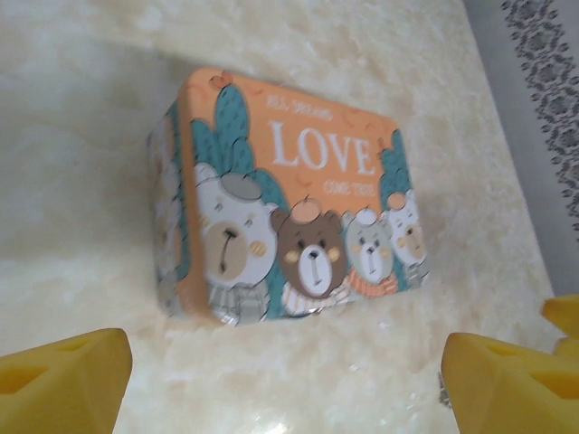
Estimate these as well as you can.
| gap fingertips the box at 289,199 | 0.11 meters |
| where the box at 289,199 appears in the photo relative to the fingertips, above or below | above |
